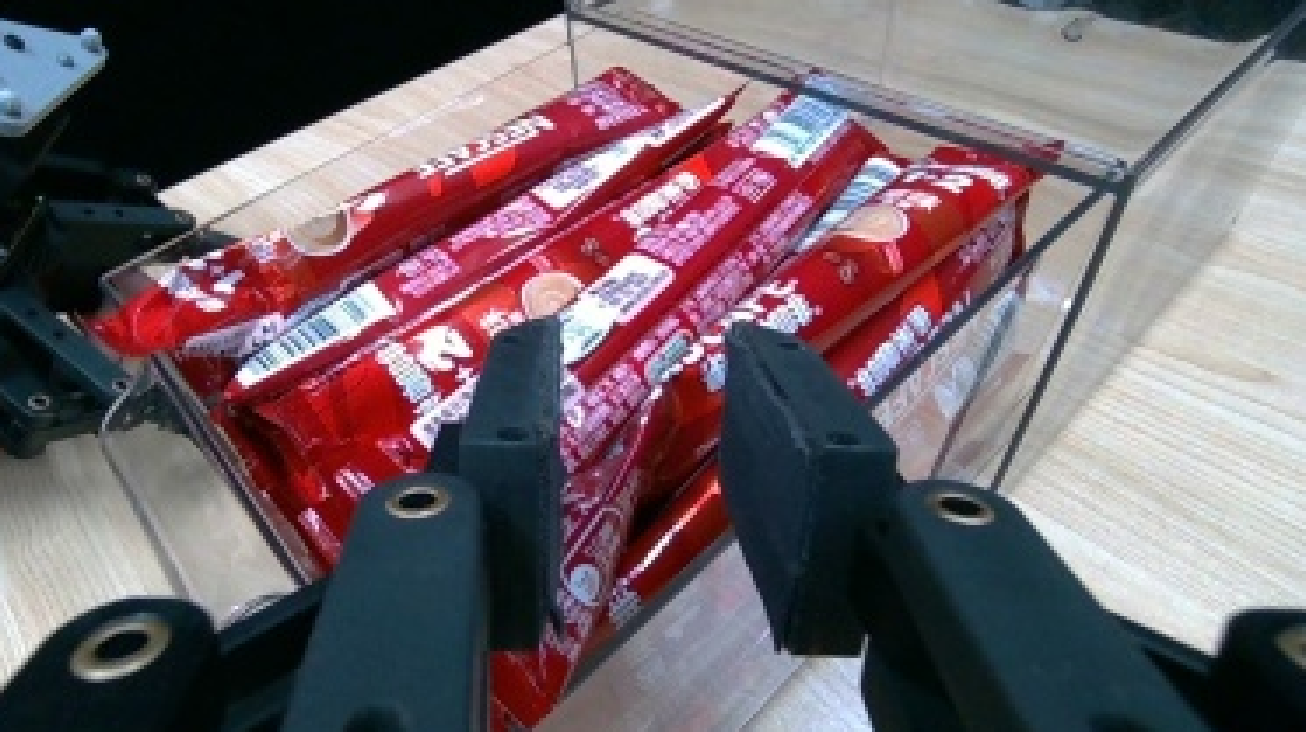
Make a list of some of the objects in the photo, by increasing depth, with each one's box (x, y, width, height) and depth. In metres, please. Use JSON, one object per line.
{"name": "red snack packet", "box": [585, 200, 437, 455], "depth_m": 0.109}
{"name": "red snack packet", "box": [490, 424, 168, 304], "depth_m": 0.114}
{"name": "red snack packet", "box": [238, 116, 529, 451], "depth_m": 0.123}
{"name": "red snack packet", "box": [560, 98, 326, 368], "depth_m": 0.129}
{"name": "red snack packet", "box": [651, 147, 385, 350], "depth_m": 0.135}
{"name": "red snack packet", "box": [224, 95, 511, 308], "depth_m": 0.165}

